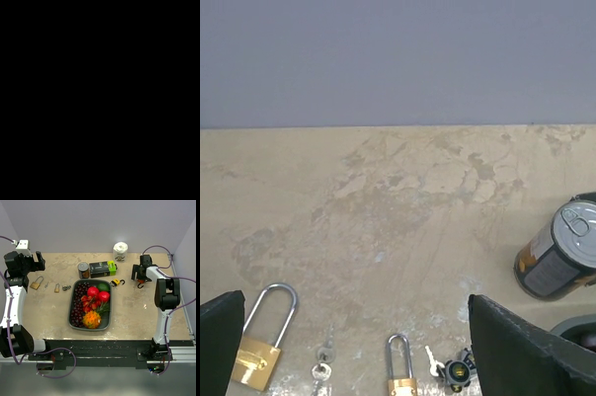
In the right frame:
(1) What lateral offset do the fingertips have to make up to be aligned with the large brass padlock near x=263, y=341, in m?
Solution: 0.114 left
(2) Forward distance along the tool axis, fingertips to the small brass padlock near x=400, y=375, in m? Leave out the unit.
Solution: 0.084
(3) how far sideways is the loose key near x=319, y=373 from the tool tip
(Unit: m)
Solution: 0.052 left
(4) For alignment with the small brass padlock near x=400, y=375, is a left correction of the hand required?
Solution: No.
